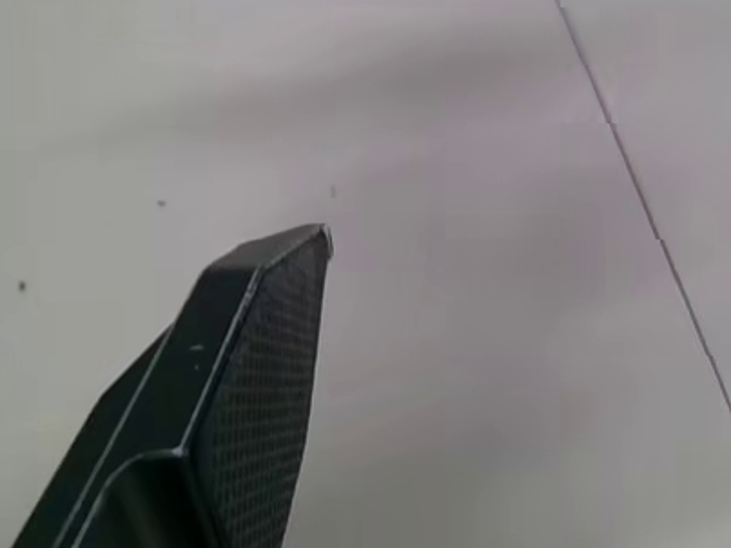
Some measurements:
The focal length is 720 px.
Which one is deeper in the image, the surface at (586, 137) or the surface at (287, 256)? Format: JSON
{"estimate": "surface at (586, 137)"}
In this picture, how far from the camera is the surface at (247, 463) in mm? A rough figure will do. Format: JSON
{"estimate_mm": 71}
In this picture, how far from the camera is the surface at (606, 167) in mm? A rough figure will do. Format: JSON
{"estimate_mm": 213}
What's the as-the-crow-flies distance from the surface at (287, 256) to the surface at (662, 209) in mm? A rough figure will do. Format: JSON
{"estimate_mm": 166}
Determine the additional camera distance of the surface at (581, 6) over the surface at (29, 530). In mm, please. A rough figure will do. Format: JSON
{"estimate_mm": 170}
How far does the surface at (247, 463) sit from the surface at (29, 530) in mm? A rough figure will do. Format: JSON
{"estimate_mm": 19}
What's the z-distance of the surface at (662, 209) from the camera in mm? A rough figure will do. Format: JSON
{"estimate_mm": 214}
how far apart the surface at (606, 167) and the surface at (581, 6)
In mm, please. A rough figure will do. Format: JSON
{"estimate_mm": 59}
